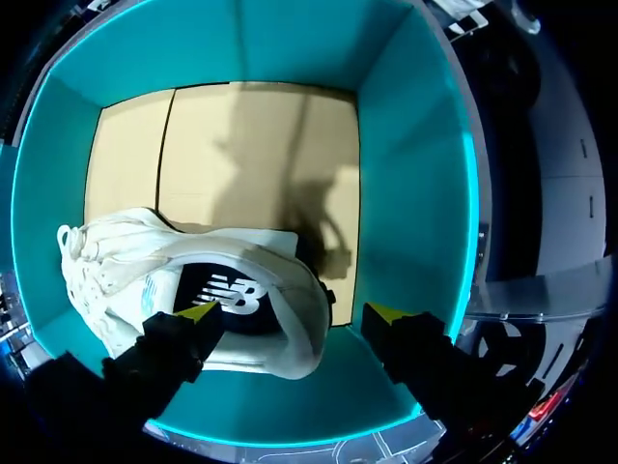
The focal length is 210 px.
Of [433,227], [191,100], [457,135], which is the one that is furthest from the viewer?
[191,100]

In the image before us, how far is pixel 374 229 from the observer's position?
0.172m

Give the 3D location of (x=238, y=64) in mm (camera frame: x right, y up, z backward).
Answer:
(-65, 167, -146)

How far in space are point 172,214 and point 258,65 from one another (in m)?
0.176

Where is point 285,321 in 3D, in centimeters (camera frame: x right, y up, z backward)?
(-0.9, -4.6, -9.8)

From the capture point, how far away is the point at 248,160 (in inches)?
7.35

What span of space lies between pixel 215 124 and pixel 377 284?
0.221m

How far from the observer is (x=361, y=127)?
0.193m

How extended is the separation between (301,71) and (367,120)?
86 mm

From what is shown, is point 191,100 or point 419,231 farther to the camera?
point 191,100

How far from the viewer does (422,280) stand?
0.107 m

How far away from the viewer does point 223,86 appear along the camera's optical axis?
0.575ft

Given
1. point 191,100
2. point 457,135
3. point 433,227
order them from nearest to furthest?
point 457,135
point 433,227
point 191,100

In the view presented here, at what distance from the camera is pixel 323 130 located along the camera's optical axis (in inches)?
7.65

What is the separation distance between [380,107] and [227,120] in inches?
5.95

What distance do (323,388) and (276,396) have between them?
0.115ft

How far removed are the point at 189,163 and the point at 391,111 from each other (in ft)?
0.635

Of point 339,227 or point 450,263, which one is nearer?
point 450,263

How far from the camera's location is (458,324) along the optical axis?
0.075 meters

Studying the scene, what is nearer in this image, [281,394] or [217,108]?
[281,394]

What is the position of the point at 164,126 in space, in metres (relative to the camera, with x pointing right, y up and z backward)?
(-0.155, 0.118, -0.168)

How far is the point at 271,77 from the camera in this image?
0.173m

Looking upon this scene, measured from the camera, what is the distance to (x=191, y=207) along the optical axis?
181 mm
